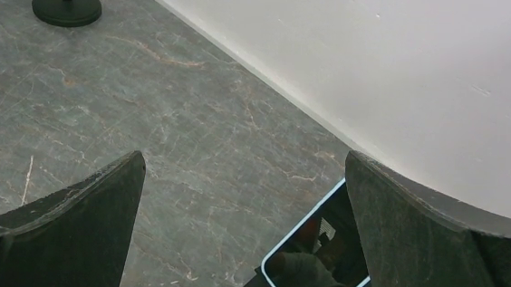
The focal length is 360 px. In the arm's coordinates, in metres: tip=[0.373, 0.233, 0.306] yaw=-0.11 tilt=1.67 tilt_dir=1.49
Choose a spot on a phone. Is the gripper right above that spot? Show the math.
Phone: pixel (319, 275)
Going straight down, the gripper lands: below the picture
Gap right in the picture ≈ 0.122 m
Gap up in the picture ≈ 0.036 m
Picture right, in the arm's axes = (cos(yaw), sin(yaw)) = (cos(-0.11), sin(-0.11)) = (0.994, -0.110)
Picture up, in the arm's axes = (-sin(yaw), cos(yaw)) = (0.110, 0.994)
Move = gap right * picture right + gap up * picture up = 0.122 * (0.994, -0.110) + 0.036 * (0.110, 0.994) = (0.125, 0.022) m
New position = tip + move = (0.373, 0.233) + (0.125, 0.022) = (0.498, 0.255) m
Distance to move = sqrt(0.125^2 + 0.022^2) = 0.127 m
Lined up (within 0.02 m)? 0.127 >= 0.02, so no
